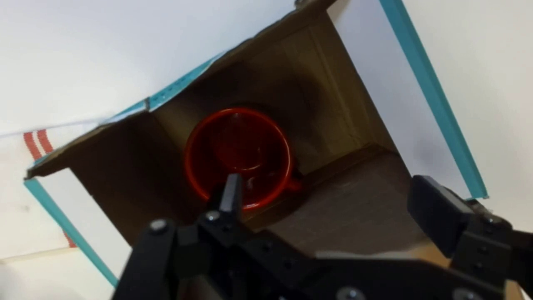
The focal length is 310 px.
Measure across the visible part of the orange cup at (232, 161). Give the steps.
Real span ≈ 9.5 cm
Endpoints: (188, 180), (286, 140)
Apparent span = √((286 − 188)² + (180 − 140)²) = 106 px
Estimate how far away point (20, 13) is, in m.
0.307
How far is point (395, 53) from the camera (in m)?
0.172
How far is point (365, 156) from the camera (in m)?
0.320
